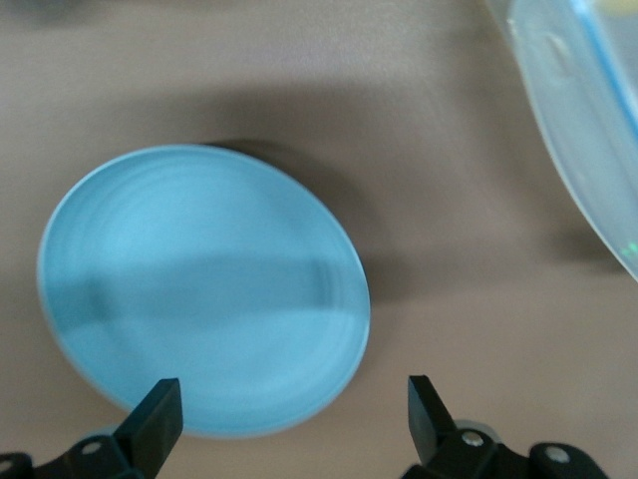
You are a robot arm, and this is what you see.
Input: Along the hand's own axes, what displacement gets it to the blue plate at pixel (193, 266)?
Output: 0.071 m to the left, 0.033 m up, 0.092 m forward
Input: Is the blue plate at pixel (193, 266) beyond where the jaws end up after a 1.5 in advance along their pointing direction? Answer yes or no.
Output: yes
